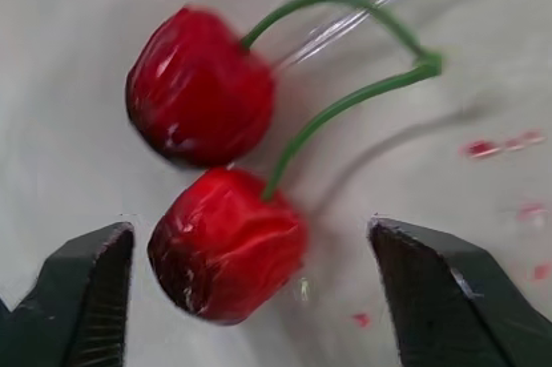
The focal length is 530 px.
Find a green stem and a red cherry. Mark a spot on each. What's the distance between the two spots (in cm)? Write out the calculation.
Green stem: at (430, 64), depth ≈ 9.6 cm
Red cherry: at (200, 93), depth ≈ 10.3 cm
Offset across the image ≈ 4.3 cm
Depth offset = 10.3 - 9.6 = 0.7 cm
Total distance = √(offset across the image² + depth offset²) = √(4.3² + 0.7²) = 4.4 cm
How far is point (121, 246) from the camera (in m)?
0.111
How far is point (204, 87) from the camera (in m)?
0.103
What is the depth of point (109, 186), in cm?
13.6
